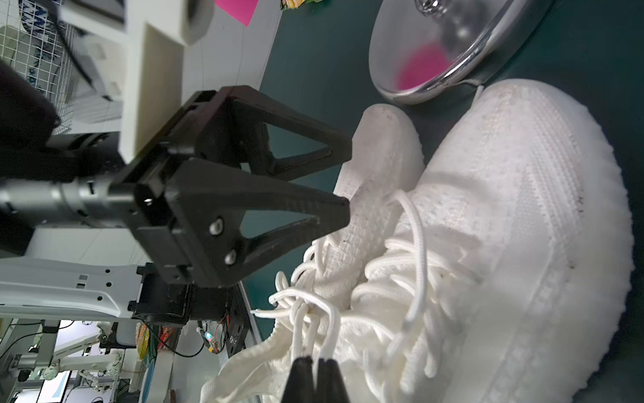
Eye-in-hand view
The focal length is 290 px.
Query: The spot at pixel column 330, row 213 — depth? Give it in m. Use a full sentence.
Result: The distance between the lens and the spot at pixel column 330, row 213 is 0.147 m.
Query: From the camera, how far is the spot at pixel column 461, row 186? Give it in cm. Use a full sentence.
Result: Seen from the camera, the spot at pixel column 461, row 186 lies at a depth of 15.2 cm.
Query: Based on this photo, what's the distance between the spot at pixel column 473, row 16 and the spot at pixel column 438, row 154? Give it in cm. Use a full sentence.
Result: The distance separating the spot at pixel column 473, row 16 and the spot at pixel column 438, row 154 is roughly 9.7 cm.
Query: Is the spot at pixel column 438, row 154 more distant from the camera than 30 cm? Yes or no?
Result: No
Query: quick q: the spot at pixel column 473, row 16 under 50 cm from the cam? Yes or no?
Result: Yes
